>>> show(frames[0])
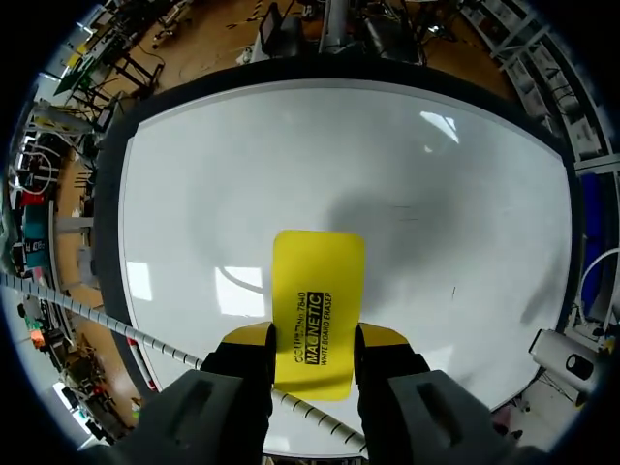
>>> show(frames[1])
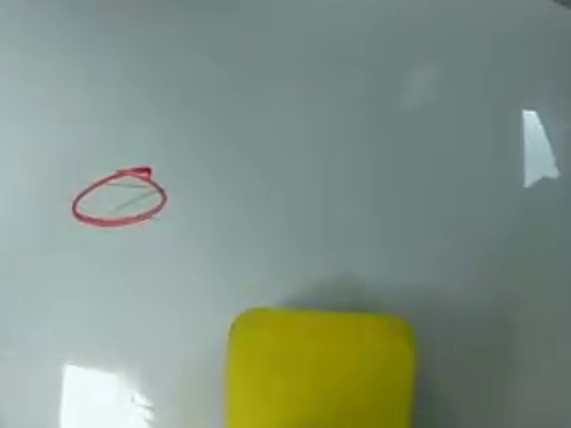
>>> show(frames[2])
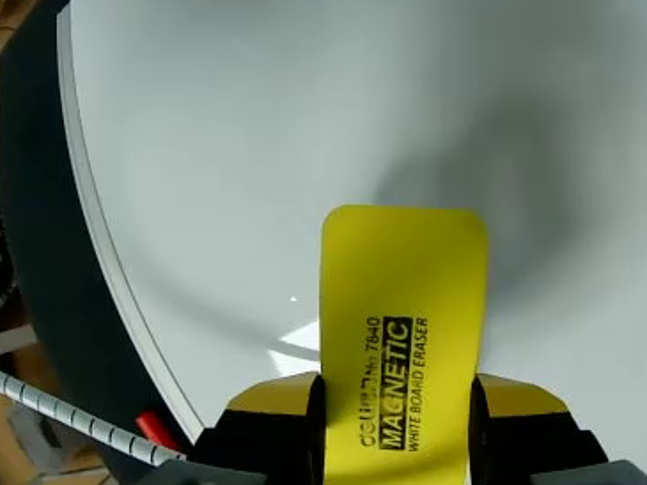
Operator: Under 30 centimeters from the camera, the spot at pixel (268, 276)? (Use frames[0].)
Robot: yes
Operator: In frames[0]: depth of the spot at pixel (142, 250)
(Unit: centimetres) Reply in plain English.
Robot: The depth is 20.0 centimeters.
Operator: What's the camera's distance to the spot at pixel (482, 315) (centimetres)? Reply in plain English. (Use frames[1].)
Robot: It's 12.3 centimeters away.
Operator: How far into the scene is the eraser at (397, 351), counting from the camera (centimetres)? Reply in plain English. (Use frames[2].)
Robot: It's 10.5 centimeters away.
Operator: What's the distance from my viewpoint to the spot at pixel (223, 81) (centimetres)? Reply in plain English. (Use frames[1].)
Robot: Depth: 15.4 centimeters.
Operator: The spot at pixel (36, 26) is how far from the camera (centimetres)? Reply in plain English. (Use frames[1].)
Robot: The camera is 18.0 centimeters from the spot at pixel (36, 26).
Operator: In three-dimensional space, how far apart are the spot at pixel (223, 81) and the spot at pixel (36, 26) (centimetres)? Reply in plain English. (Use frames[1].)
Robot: Roughly 12.8 centimeters.
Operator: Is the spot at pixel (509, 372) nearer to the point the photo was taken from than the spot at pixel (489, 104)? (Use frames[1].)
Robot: yes
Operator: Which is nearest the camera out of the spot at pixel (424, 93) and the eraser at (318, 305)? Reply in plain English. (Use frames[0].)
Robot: I'd say the eraser at (318, 305).
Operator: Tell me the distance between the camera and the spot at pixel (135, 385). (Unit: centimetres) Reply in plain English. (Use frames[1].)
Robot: I'd say 12.5 centimeters.
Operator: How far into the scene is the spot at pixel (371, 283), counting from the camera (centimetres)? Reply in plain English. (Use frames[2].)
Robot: About 10.7 centimeters.
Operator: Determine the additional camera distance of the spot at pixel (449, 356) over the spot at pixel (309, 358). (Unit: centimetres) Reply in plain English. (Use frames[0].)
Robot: 9.6 centimeters.
